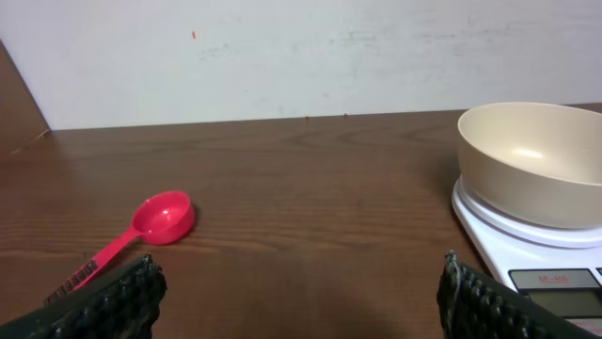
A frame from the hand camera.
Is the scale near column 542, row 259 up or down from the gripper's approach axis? It's down.
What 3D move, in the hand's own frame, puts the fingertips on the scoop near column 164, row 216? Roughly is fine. The gripper should go 16 centimetres to the left, 13 centimetres down and 22 centimetres forward.
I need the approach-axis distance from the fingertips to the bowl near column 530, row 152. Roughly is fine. That'd be 26 centimetres.
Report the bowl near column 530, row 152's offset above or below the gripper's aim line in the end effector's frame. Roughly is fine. In gripper coordinates, the vertical correction needed to align with the bowl near column 530, row 152 is 7 centimetres down.
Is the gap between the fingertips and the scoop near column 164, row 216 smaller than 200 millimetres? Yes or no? No
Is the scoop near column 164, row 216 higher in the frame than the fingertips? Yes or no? Yes.
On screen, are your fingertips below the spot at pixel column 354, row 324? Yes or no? No.
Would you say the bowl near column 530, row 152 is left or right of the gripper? Right, that's it.
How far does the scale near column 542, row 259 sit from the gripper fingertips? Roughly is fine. Roughly 27 centimetres.
